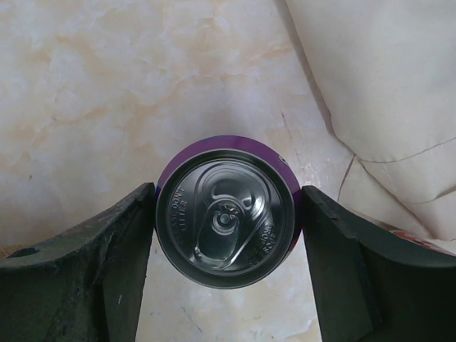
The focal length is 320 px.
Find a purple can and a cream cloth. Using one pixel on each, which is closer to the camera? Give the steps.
Purple can: at (228, 192), depth ≈ 12.6 cm
Cream cloth: at (398, 27), depth ≈ 19.5 cm
Comparison: 12.6 < 19.5
Closer to the camera: purple can
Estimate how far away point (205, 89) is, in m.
0.237
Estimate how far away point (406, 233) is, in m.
0.234
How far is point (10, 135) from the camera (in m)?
0.234
